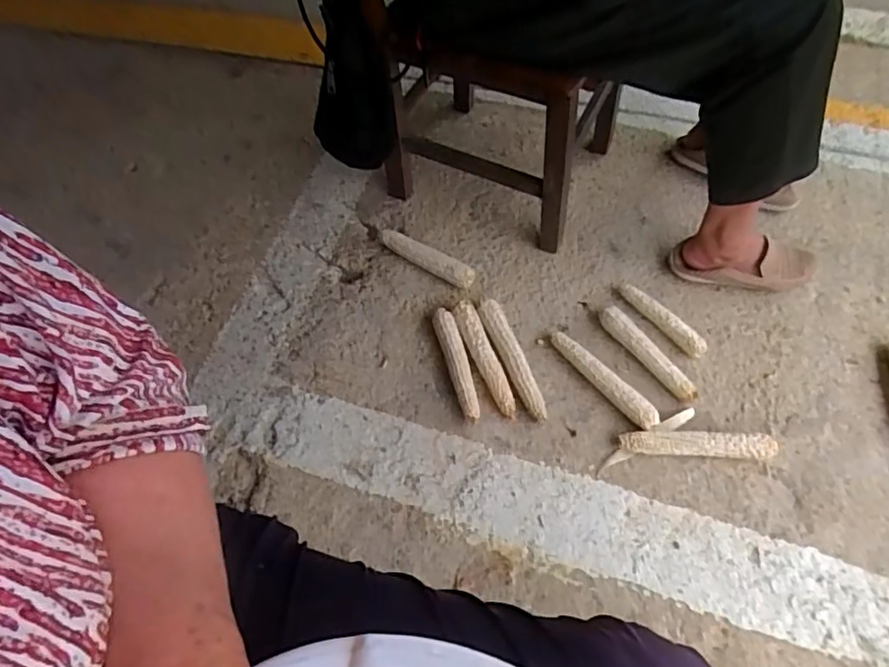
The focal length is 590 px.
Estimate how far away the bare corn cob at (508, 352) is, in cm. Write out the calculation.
Edge pixels: (484, 299), (544, 420)
Physical size ≈ 20.1 cm
Size in pixels = √((544 - 484)² + (420 - 299)²) = 135 px
Distance = focal length · physical size / size in pixels = 590 · 20.1 / 135 = 87.8 cm
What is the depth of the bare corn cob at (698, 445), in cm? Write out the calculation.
Edge pixels: (619, 441), (778, 447)
Physical size ≈ 21.9 cm
Size in pixels = √((778 - 619)² + (447 - 441)²) = 159 px
Distance = focal length · physical size / size in pixels = 590 · 21.9 / 159 = 81.3 cm
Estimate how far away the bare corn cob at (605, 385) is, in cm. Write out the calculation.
Edge pixels: (550, 332), (655, 424)
Physical size ≈ 20.4 cm
Size in pixels = √((655 - 550)² + (424 - 332)²) = 140 px
Distance = focal length · physical size / size in pixels = 590 · 20.4 / 140 = 86.0 cm
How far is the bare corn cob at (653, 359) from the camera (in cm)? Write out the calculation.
Edge pixels: (601, 308), (693, 400)
Physical size ≈ 19.4 cm
Size in pixels = √((693 - 601)² + (400 - 308)²) = 130 px
Distance = focal length · physical size / size in pixels = 590 · 19.4 / 130 = 88.0 cm
